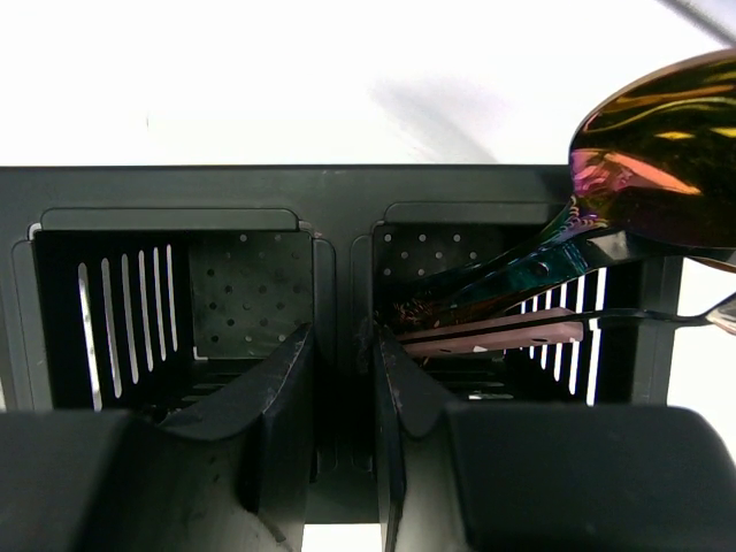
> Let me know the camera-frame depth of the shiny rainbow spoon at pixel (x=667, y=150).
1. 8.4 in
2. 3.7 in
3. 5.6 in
2. 3.7 in
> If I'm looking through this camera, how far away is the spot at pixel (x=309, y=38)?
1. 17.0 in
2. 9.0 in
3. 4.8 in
2. 9.0 in
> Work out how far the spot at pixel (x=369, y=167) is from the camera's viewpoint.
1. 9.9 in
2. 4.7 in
2. 4.7 in
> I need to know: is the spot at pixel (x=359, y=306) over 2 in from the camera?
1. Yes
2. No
1. Yes
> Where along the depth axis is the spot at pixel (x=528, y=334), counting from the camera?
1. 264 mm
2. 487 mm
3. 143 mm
3. 143 mm
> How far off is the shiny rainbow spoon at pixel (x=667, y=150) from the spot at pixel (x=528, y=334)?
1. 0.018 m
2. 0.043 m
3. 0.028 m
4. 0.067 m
4. 0.067 m
